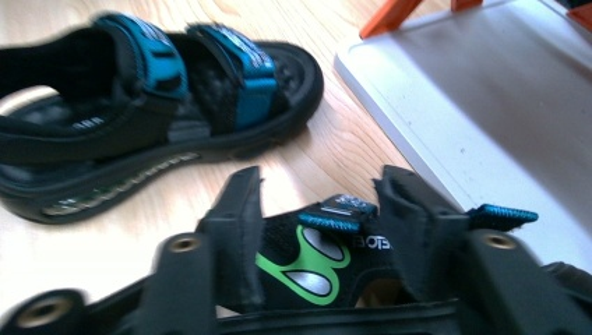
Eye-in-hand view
Is the surface at (63, 203) nearer than 6 cm to the camera or not? Write 1 for yes and 0 for no. -> 0
Quick one: depth of the surface at (105, 138) in cm? -> Around 13.3 cm.
From this vantage point, how far off is the surface at (358, 92) in cm? -> Around 23.4 cm.
Need to know the nearer one: the surface at (277, 271) or the surface at (130, 71). -> The surface at (277, 271).
Estimate how far from the lens the surface at (559, 59) is. (in cm) -> Around 27.1 cm.
distance from the surface at (130, 71) to the surface at (358, 92) in cm? -> Around 16.0 cm.
Find the depth of the surface at (326, 251). (in cm) -> Around 10.7 cm.
